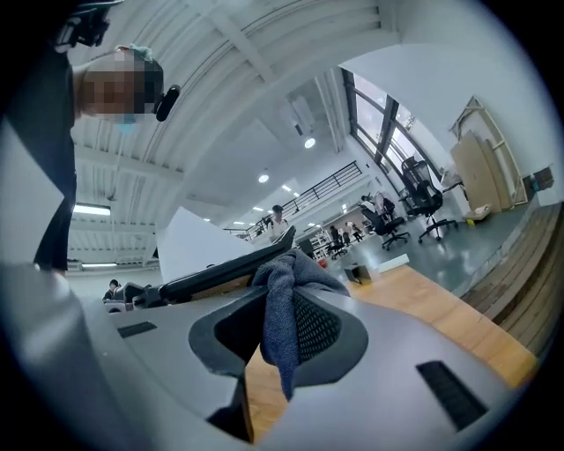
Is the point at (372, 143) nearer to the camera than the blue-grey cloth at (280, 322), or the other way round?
The blue-grey cloth at (280, 322).

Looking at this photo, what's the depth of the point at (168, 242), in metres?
Approximately 2.63 m.

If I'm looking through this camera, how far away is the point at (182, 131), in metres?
Approximately 1.29 m.

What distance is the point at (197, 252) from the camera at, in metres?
Approximately 3.32 m.

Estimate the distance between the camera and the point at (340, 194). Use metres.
Approximately 6.05 m.

